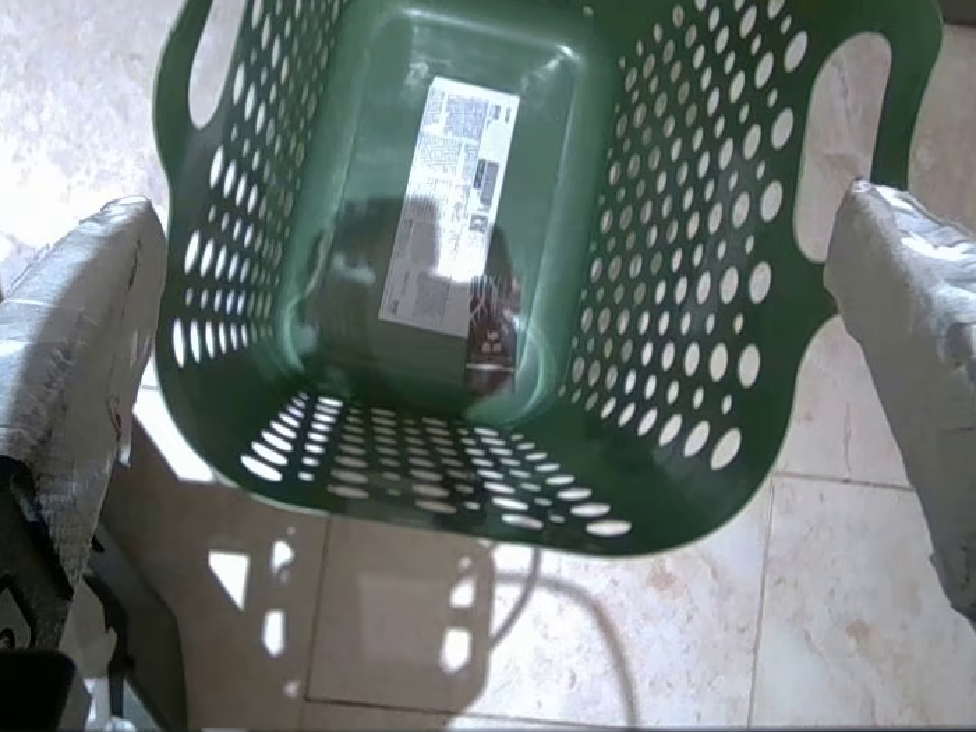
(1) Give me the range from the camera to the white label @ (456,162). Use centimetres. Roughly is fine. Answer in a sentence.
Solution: The white label @ (456,162) has a depth from the camera of 70 centimetres.
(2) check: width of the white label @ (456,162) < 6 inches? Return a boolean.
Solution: true
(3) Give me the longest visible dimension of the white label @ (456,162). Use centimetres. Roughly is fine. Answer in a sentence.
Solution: The object referred to as the white label @ (456,162) is roughly 19 centimetres long.
